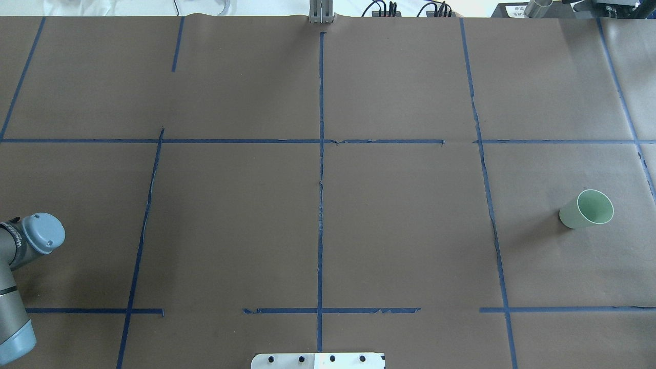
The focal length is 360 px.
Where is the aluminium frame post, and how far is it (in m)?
(320, 11), 0.989 m
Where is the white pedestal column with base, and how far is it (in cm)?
(291, 360), 71.0 cm
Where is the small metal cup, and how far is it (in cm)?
(533, 9), 107.8 cm
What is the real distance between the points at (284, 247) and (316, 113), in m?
0.354
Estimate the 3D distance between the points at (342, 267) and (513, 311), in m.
0.374
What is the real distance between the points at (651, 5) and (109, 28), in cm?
160.2
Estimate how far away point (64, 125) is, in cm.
90.6
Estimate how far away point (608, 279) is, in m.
0.788
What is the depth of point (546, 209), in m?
0.838
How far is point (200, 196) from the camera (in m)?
0.847
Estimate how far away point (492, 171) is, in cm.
87.0
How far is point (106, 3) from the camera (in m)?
1.170
